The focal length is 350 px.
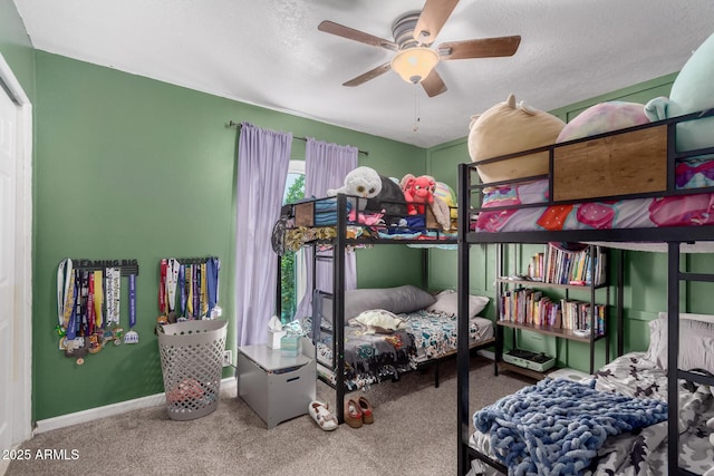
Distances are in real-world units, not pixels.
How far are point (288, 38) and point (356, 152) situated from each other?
1.79 metres

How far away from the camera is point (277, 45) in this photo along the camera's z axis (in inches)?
92.7

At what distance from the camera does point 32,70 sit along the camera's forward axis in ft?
7.75

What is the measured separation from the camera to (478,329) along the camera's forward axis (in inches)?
142

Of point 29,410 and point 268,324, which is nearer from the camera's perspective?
point 29,410

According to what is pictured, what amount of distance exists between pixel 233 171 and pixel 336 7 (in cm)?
173

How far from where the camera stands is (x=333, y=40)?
2.30 m

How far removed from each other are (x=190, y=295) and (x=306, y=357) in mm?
1090

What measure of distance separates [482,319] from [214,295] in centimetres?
270

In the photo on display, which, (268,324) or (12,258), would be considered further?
(268,324)

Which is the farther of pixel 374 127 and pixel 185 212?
pixel 374 127

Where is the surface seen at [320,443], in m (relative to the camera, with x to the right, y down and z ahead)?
(-0.23, 1.32, 2.26)

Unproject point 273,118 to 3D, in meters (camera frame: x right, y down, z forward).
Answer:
(-0.81, -1.17, 3.45)

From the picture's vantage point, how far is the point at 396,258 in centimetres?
447

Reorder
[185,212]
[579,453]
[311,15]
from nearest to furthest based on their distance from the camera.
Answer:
[579,453], [311,15], [185,212]

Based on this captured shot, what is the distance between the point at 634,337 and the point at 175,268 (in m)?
3.86

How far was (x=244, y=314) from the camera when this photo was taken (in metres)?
3.16

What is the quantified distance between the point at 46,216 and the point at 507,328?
13.8ft

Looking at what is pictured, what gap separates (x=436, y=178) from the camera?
15.3 feet

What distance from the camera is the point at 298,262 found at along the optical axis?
12.6ft

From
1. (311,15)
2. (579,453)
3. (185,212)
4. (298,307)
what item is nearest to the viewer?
(579,453)

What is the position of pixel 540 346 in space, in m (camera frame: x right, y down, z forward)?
(1.88, 1.11, 3.60)

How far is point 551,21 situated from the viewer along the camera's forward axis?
2.12m
